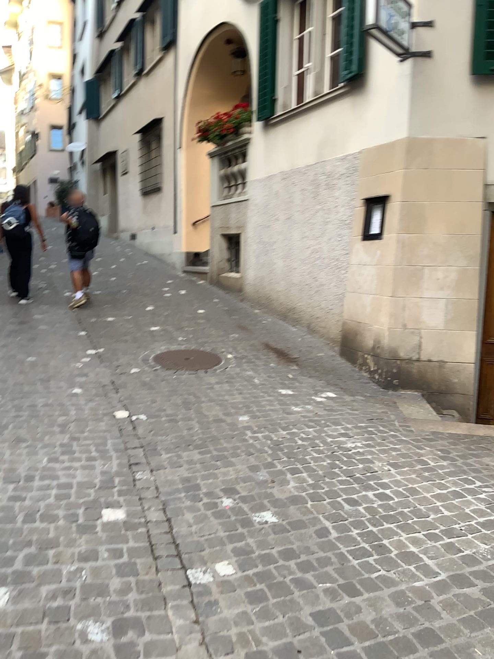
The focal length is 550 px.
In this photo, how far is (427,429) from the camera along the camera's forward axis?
4.04m

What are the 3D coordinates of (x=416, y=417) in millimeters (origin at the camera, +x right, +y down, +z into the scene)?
(1356, 752, 4363)

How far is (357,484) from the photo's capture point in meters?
3.08

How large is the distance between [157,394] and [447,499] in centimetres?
245

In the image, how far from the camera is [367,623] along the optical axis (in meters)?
1.98

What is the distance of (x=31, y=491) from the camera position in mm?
2816

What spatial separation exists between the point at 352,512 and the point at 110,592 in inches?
48.9

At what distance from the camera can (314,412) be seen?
4324 millimetres

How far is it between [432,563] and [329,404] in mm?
2268

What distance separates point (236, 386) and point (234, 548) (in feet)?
8.04

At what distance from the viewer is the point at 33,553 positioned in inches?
89.8

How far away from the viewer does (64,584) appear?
2.11 metres

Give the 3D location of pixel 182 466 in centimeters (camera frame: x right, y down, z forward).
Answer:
(-37, 85, 325)

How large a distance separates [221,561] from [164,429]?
1545 mm

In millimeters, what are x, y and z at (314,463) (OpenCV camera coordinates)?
(414, 861, 3354)

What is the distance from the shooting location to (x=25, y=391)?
4.38 meters

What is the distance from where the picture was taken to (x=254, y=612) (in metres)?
2.03

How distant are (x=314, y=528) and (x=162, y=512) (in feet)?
2.45
